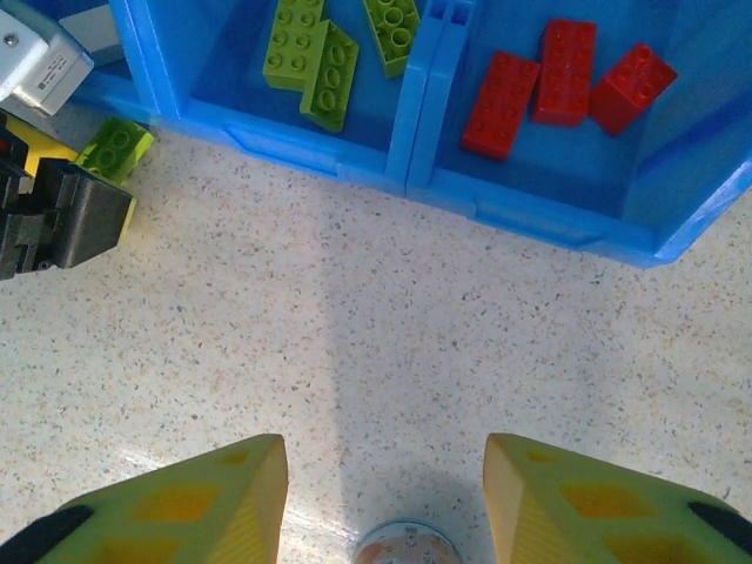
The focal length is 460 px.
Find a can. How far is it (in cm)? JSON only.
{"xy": [407, 546], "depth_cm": 25.8}
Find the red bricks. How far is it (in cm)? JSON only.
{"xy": [558, 76], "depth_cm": 29.1}
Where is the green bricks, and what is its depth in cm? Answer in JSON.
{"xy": [317, 59], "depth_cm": 29.2}
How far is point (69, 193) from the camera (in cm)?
24.9
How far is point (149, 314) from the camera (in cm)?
31.8
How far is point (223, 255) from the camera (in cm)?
31.9
